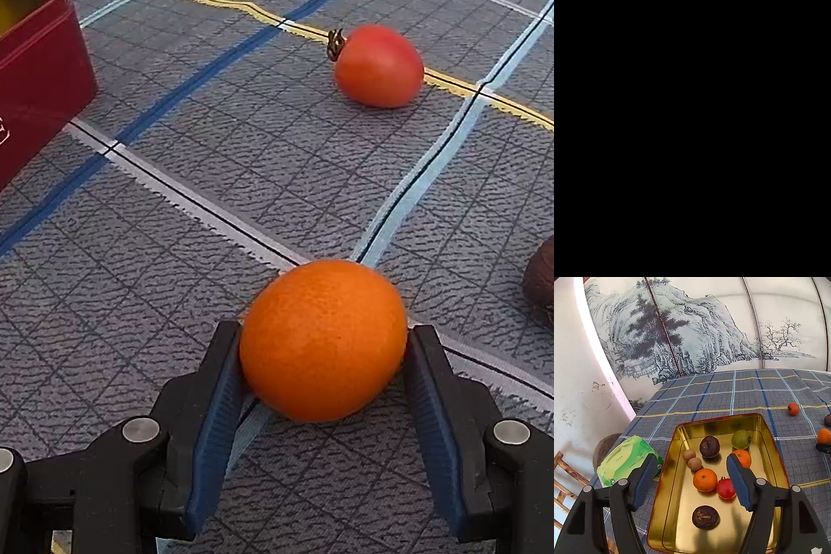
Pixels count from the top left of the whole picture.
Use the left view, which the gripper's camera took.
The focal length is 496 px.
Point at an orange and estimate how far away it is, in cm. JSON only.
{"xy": [323, 339], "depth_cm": 9.7}
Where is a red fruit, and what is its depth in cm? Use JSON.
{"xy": [377, 66], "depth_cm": 17.6}
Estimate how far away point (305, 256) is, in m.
0.15
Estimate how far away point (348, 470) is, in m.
0.11
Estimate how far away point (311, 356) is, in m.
0.10
